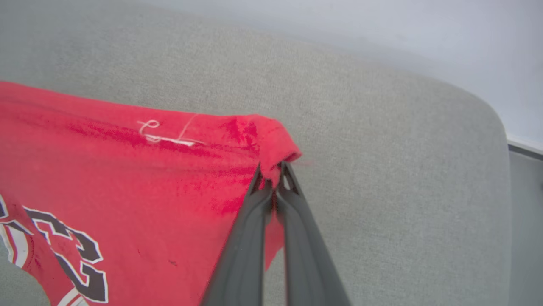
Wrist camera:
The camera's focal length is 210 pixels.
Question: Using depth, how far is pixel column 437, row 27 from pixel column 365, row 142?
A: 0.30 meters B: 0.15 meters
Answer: A

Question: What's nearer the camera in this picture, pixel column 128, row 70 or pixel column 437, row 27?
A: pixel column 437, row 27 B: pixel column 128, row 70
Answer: B

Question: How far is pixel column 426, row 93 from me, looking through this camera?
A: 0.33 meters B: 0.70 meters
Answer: A

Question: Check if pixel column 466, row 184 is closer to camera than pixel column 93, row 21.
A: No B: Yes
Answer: B

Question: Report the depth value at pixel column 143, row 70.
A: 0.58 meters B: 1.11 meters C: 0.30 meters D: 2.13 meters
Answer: C

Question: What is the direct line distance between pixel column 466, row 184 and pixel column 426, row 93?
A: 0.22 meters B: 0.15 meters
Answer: B

